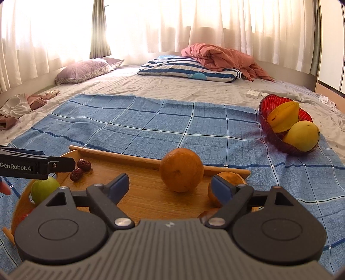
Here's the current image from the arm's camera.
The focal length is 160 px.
### What's the camera depth reading for the spot at pixel (x=145, y=199) in millimetres?
233 mm

### Which lies at a shorter distance from the camera: the yellow mango seen at (x=302, y=135) or the spot at pixel (x=144, y=243)?
The spot at pixel (x=144, y=243)

### Guess how far the wooden tray seen at (x=142, y=198) is from the lens. Answer in millimetres.
233 mm

### How much distance separates the camera from the starfruit seen at (x=283, y=117) in millimetres?
352 mm

### The spot at pixel (x=179, y=175) or the spot at pixel (x=166, y=18), farther from camera?
The spot at pixel (x=166, y=18)

